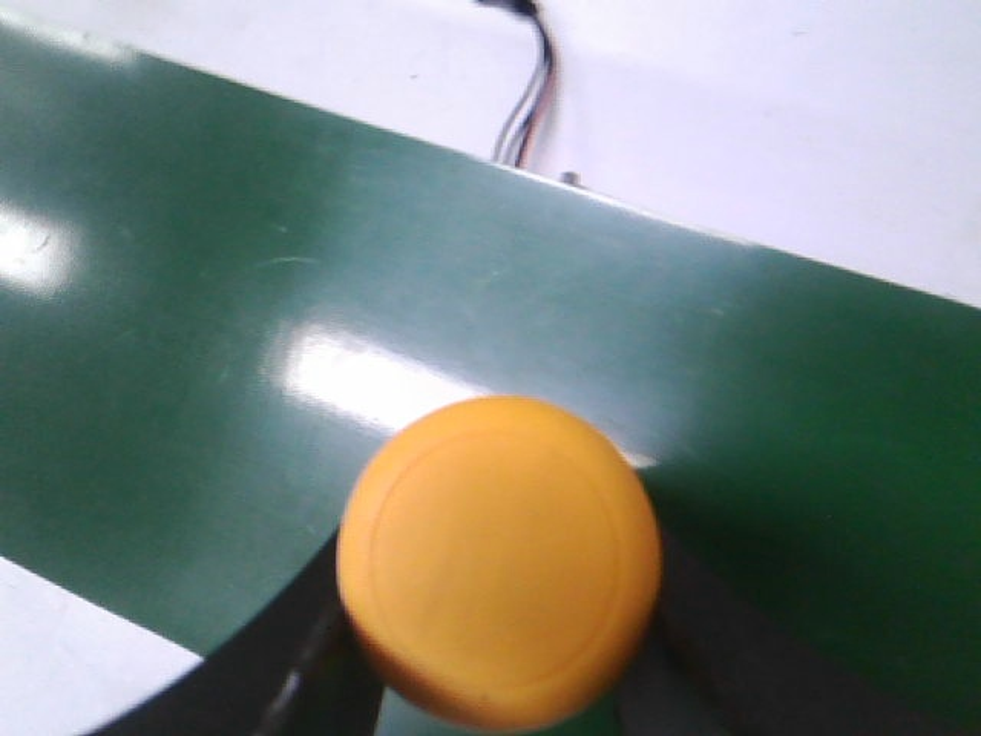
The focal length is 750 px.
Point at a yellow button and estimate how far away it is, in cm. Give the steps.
Pixel: (498, 557)
Endpoints: (354, 490), (642, 634)
Apparent size = √((642 - 354)² + (634 - 490)²) = 322 px
True size ≈ 3.5 cm
Distance from the camera = focal length × true size / apparent size = 750 × 3.5 / 322 = 8.2 cm
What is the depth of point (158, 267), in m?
0.217
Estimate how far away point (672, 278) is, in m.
0.189
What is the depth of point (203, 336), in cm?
21.1
